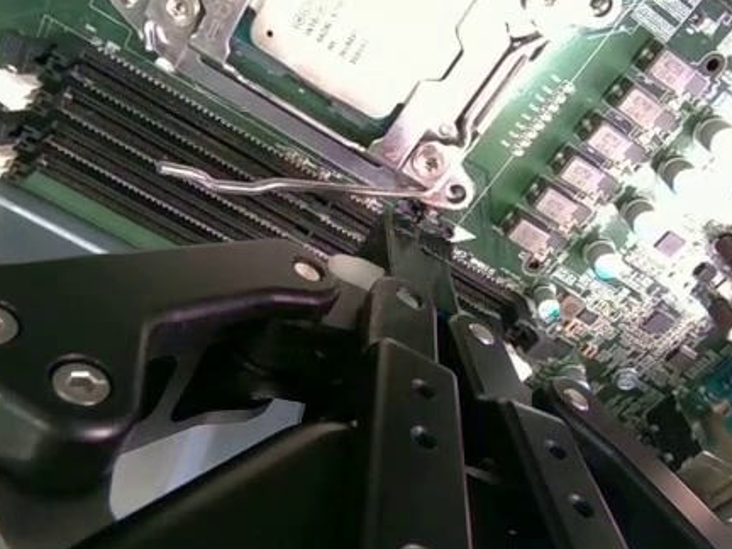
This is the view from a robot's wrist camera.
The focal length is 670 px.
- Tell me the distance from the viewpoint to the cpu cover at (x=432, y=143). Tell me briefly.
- The depth is 17 cm.
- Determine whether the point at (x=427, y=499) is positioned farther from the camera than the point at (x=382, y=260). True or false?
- False.
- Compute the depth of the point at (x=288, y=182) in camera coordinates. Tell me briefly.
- Roughly 18 cm from the viewpoint.
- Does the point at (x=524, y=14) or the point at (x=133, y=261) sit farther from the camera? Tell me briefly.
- It's the point at (x=524, y=14).
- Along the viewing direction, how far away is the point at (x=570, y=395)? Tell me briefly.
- Close to 12 cm.
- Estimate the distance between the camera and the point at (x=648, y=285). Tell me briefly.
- I'd say 19 cm.
